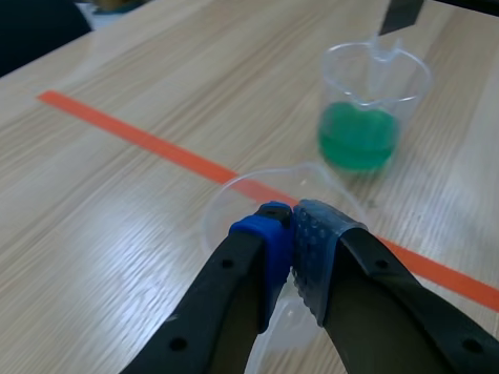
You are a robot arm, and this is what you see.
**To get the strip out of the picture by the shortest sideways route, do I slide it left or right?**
right

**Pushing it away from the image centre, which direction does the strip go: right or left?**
right

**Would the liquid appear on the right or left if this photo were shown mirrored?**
left

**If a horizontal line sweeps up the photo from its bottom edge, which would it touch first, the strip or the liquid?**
the strip

